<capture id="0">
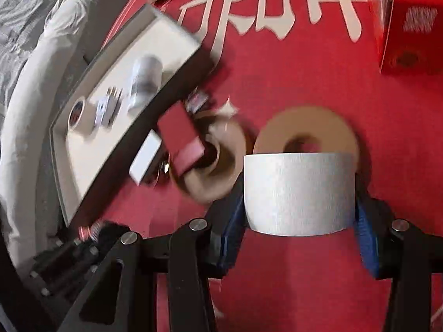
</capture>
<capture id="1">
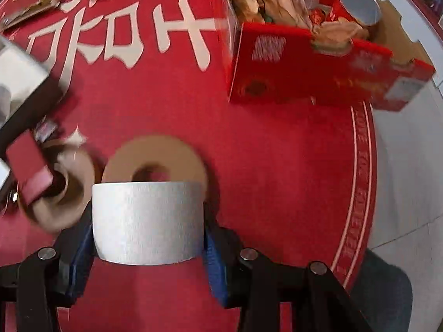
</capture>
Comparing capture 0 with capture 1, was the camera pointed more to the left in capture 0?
yes
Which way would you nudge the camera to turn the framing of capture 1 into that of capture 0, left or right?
left
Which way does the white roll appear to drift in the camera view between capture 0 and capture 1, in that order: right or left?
left
